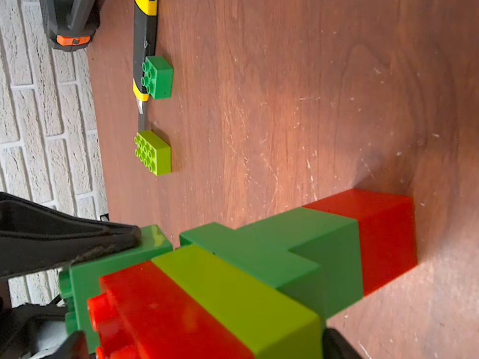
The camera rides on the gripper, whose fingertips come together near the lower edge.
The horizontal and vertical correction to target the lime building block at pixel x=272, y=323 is 1.5 centimetres right and 2.1 centimetres up.
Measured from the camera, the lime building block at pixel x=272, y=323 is 7.8 centimetres away.
